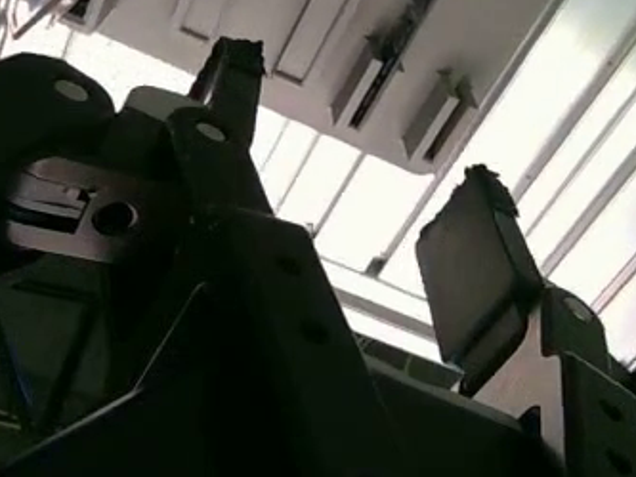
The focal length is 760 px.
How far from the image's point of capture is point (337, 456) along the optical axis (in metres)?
0.067

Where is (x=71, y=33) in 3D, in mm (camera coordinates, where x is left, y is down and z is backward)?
(107, -89, -323)

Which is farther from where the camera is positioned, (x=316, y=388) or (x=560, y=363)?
(x=560, y=363)

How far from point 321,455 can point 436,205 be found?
314 millimetres

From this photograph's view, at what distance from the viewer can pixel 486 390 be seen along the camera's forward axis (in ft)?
0.401

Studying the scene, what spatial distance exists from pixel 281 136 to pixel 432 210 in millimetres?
84

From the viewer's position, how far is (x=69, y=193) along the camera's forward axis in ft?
0.323

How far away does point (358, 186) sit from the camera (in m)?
0.366

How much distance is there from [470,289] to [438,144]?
0.192 metres

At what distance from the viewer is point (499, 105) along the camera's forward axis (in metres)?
0.343

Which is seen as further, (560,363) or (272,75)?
(272,75)

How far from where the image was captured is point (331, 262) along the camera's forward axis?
39.3 cm

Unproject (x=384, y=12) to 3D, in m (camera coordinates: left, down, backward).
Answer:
(-0.028, -0.094, -0.309)

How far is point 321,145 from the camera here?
1.161 ft

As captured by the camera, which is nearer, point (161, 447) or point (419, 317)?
point (161, 447)

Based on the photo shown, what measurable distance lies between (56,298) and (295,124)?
3.714ft

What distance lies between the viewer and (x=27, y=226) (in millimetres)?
99

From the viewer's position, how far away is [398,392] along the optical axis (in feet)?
0.294

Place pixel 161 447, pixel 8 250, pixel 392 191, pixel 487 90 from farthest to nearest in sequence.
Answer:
pixel 392 191 → pixel 487 90 → pixel 8 250 → pixel 161 447

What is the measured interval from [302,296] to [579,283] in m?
0.344

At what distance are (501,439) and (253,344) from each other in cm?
3.4

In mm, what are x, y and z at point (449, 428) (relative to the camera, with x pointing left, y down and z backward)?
(-15, 22, -89)

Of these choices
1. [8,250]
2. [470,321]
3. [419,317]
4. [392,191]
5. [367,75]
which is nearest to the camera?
[8,250]
